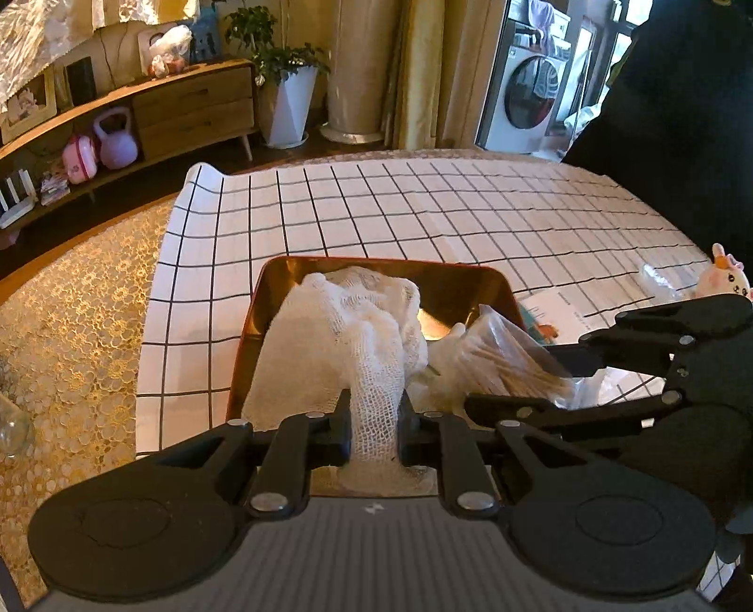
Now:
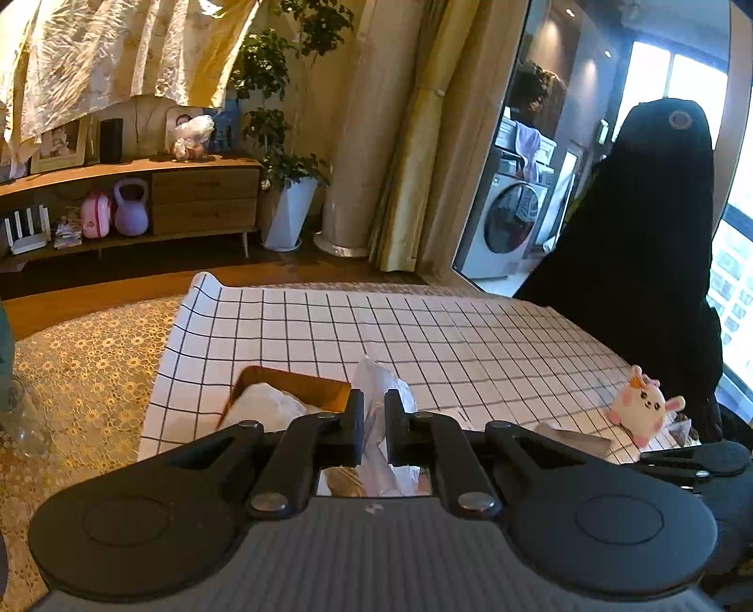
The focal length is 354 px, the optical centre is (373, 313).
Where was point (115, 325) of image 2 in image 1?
[96, 255]
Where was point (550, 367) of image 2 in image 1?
[627, 240]
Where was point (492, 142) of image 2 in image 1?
[504, 15]
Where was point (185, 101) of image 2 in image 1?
[155, 20]
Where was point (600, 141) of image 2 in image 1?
[615, 19]
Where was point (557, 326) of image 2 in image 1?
[620, 196]
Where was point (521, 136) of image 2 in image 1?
[533, 9]
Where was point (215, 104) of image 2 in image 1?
[189, 14]
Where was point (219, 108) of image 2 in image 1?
[194, 16]
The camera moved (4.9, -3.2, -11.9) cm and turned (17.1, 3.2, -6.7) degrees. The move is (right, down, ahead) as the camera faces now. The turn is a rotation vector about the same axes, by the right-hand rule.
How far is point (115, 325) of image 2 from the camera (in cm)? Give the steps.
Same point in image 1: (96, 255)
Lens distortion: too large to triangulate
Estimated depth: about 43.6 cm
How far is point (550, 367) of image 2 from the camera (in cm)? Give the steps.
Same point in image 1: (627, 240)
Lens distortion: too large to triangulate
Estimated depth: about 58.9 cm
